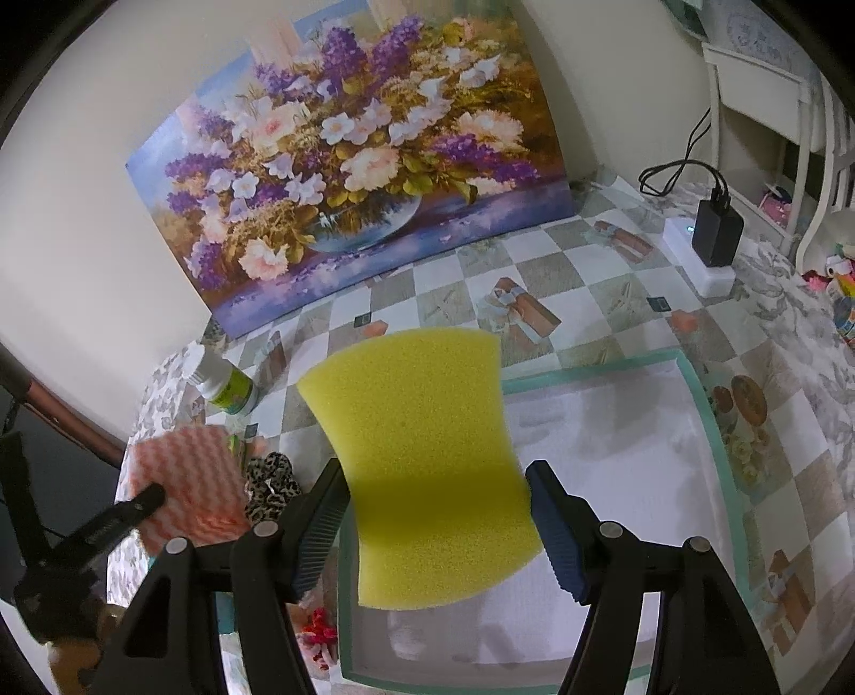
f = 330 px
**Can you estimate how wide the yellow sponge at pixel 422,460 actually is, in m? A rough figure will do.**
Looks like 0.06 m.

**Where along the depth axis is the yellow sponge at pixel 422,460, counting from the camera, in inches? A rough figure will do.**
That's 4 in.

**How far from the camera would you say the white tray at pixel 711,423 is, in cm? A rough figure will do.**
18 cm or so.

